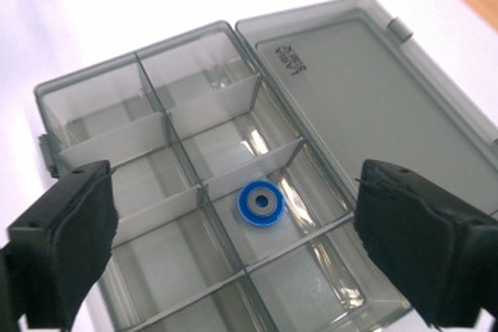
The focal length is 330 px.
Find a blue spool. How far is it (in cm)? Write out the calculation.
Location: (261, 200)
Edge pixels: (238, 203), (284, 203)
Apparent span = 284 − 238 = 46 px
Physical span ≈ 2.9 cm
Distance = focal length × physical span ÷ apparent span = 330 × 2.9 ÷ 46 = 20.8 cm
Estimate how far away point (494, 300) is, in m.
0.059
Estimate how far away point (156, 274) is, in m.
0.194
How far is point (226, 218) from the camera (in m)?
0.207
